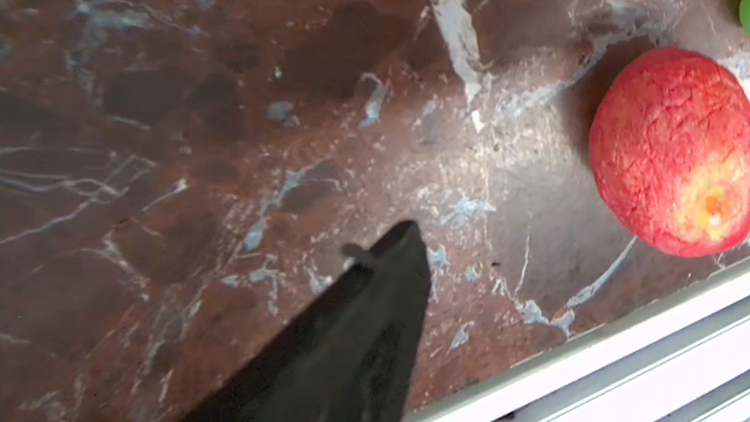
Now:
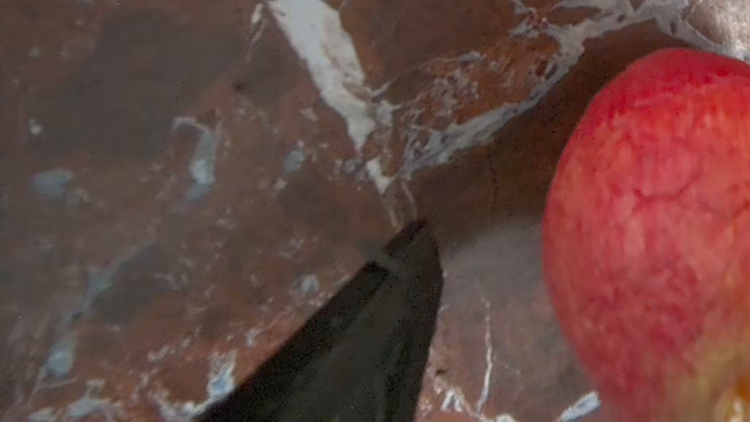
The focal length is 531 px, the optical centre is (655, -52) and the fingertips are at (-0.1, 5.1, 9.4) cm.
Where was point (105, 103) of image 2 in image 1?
[323, 60]
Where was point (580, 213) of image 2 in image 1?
[629, 117]
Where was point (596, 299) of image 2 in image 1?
[640, 154]
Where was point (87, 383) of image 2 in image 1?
[267, 256]
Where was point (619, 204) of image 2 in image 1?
[652, 109]
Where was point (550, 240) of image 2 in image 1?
[603, 137]
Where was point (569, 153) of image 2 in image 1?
[610, 97]
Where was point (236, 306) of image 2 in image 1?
[374, 206]
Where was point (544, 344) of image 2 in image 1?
[563, 247]
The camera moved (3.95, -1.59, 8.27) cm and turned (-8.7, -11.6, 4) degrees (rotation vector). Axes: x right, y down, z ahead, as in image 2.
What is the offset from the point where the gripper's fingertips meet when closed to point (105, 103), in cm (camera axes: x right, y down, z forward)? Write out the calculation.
Same point in image 1: (323, 60)
Lens distortion: small
Corrected for the turn = (323, 60) rotated by (8.7, 11.6, -4) degrees = (467, -12)
Parallax in x = 467 − 105 = 362 px
Pixels from centre = 467 − 655 = -188 px
Depth = (focal length × move right − pixels from centre × move ahead) / parallax = (531 × 3.95 − (-188) × 8.27) / 362 = (2097.45 − (-1554.76)) / 362 = 3652.21 / 362 = 10.1 cm
Right of the camera ≈ -10.5 cm
Down from the camera ≈ 2.8 cm
Offset = (right, down, depth) − fingertips = (-10.5, 2.8, 10.1) − (-0.1, 5.1, 9.4) = (-10.4, -2.3, 0.7) cm
If I closed now, would that point be between the fingertips? no
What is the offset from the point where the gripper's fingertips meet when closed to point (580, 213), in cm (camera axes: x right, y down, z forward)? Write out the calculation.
Same point in image 1: (629, 117)
Lens distortion: small
Corrected for the turn = (629, 117) rotated by (8.7, 11.6, -4) degrees = (745, 31)
Parallax in y = 31 − 213 = -182 px
Pixels from centre = 31 − (-52) = 83 px
Depth = (focal length × move down − pixels from centre × move ahead) / parallax = (531 × (-1.59) − 83 × 8.27) / (-182) = (-844.29 − 686.41) / (-182) = -1530.7 / (-182) = 8.4 cm
Right of the camera ≈ -1.2 cm
Down from the camera ≈ 3.9 cm
Offset = (right, down, depth) − fingertips = (-1.2, 3.9, 8.4) − (-0.1, 5.1, 9.4) = (-1.1, -1.2, -1.0) cm
If I closed now, would that point be between the fingertips? maybe
